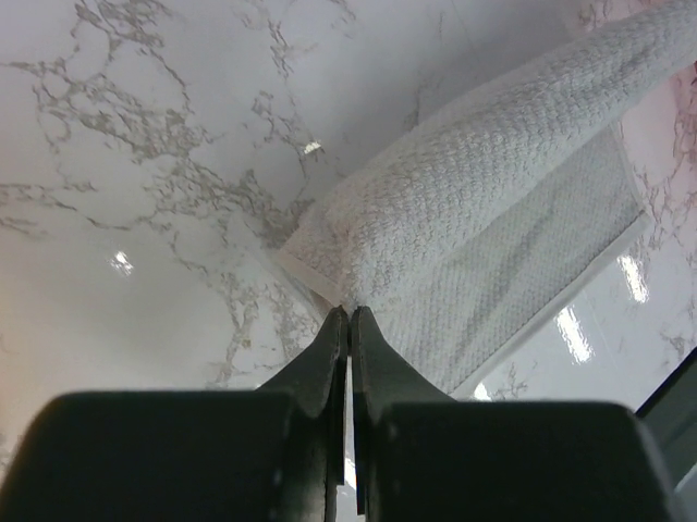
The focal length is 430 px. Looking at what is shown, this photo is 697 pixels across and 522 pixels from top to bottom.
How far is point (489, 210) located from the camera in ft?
0.563

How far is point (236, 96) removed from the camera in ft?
0.652

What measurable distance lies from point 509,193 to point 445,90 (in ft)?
0.319

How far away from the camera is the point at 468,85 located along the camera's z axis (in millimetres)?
244

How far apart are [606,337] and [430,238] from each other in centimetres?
25.8

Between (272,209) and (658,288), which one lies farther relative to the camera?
(658,288)

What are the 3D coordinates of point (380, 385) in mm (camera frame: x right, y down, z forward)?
(5, 23, 81)

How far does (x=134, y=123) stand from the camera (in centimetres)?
18.5

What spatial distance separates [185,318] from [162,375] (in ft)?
0.104

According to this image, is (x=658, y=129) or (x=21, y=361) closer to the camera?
(x=21, y=361)

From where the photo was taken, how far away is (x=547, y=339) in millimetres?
315

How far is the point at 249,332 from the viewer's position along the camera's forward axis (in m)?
0.226

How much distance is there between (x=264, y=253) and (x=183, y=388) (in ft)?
0.266

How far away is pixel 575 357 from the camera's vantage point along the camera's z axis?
332mm

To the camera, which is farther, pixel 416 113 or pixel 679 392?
pixel 679 392

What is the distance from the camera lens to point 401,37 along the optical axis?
223 millimetres

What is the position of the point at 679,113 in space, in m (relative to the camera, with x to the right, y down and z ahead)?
(0.245, -0.112, 0.319)

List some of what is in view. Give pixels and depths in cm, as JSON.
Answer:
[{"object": "towel", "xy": [491, 186], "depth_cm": 16.7}]
